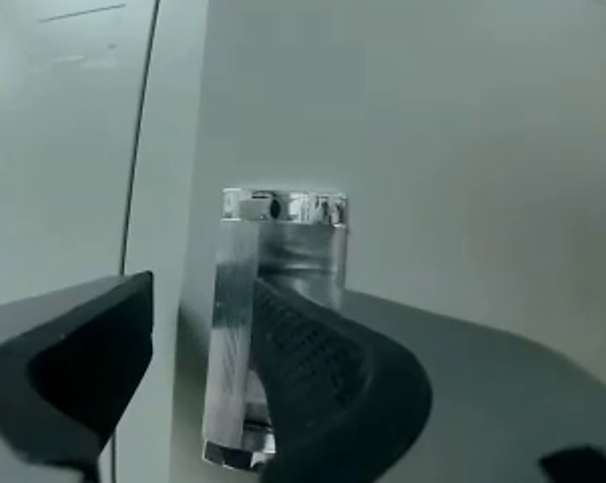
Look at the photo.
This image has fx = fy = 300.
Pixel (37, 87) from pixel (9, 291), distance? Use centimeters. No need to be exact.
12 centimeters
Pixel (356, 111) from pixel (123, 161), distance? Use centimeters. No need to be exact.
10 centimeters
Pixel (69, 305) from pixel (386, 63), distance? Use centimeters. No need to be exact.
14 centimeters
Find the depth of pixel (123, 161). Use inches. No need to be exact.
5 inches
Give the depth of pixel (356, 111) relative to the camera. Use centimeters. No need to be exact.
11 centimeters
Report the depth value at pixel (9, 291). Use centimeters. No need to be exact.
12 centimeters
